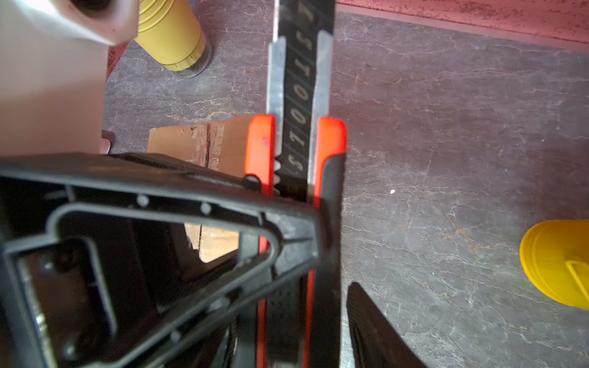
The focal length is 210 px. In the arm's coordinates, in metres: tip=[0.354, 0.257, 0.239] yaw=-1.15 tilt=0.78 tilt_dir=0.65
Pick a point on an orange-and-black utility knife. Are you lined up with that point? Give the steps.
Orange-and-black utility knife: pixel (299, 143)
Where the gripper would land, going straight down: (288, 297)
Error right in the picture ≈ 0.013 m
Error up in the picture ≈ 0.049 m
Picture right, in the arm's axes = (cos(yaw), sin(yaw)) = (cos(-1.15), sin(-1.15)) = (0.408, -0.913)
Picture up, in the arm's axes = (-sin(yaw), cos(yaw)) = (0.913, 0.408)
Move = error right × picture right + error up × picture up = 0.013 × (0.408, -0.913) + 0.049 × (0.913, 0.408) = (0.050, 0.008) m
Target = tip + move = (0.354, 0.257) + (0.050, 0.008) = (0.404, 0.265) m
Length of the move = √(0.050² + 0.008²) = 0.051 m
Lined up (within 0.02 m)? 0.051 ≥ 0.02, so no
